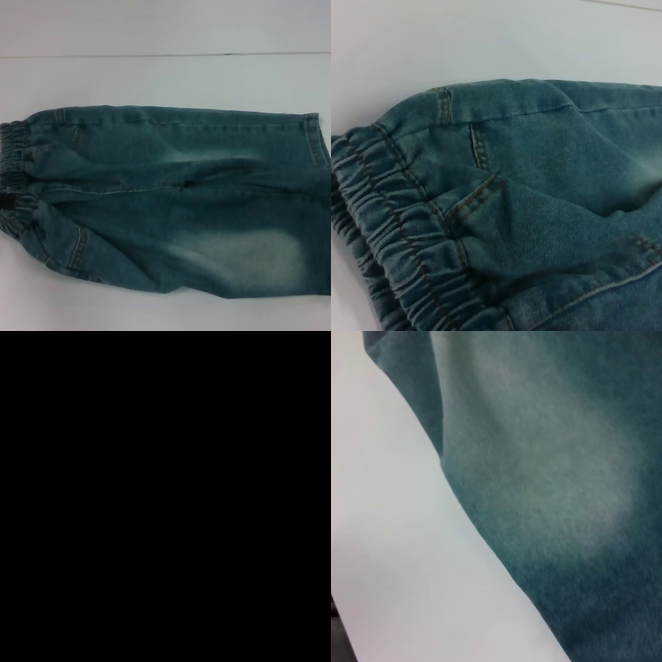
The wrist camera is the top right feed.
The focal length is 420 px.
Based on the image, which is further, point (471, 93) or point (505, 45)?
point (505, 45)

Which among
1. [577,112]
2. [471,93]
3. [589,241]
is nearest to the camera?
[589,241]

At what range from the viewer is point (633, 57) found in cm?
51.8

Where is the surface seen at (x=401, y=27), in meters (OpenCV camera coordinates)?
(-0.077, -0.112, 0.343)

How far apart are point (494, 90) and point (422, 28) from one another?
0.088m

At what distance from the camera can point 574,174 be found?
13.28 inches

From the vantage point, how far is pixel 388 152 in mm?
247

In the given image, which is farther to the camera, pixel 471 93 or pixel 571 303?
pixel 471 93

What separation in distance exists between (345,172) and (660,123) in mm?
344

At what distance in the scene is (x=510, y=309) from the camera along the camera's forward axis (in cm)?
23.3

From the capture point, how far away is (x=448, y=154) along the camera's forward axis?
279 mm

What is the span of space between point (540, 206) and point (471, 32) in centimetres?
19.9

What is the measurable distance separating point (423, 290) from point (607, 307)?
4.55 inches

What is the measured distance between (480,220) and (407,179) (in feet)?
0.160

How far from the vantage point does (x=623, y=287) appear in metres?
0.271

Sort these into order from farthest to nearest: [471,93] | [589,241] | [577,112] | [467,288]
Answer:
[577,112], [471,93], [589,241], [467,288]

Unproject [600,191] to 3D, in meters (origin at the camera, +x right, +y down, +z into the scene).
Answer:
(0.084, 0.021, 0.343)

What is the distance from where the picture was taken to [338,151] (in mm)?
227

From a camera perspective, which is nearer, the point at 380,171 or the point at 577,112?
the point at 380,171

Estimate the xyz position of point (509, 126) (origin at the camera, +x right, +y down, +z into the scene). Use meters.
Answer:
(0.010, -0.030, 0.325)

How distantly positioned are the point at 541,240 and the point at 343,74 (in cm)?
17.4

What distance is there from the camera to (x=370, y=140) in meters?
0.242

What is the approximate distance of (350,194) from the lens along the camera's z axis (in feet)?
0.734
